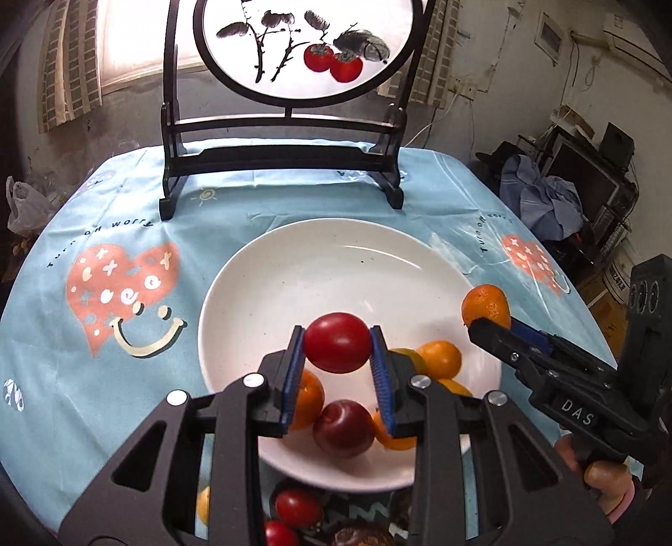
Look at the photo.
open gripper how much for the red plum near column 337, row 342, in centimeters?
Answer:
Roughly 2.9 cm.
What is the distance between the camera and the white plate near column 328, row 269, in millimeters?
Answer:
The camera is 265 mm from the white plate near column 328, row 269.
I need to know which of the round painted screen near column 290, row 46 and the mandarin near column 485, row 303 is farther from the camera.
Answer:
That would be the round painted screen.
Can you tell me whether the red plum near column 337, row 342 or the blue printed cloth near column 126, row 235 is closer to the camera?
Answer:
The red plum is closer.
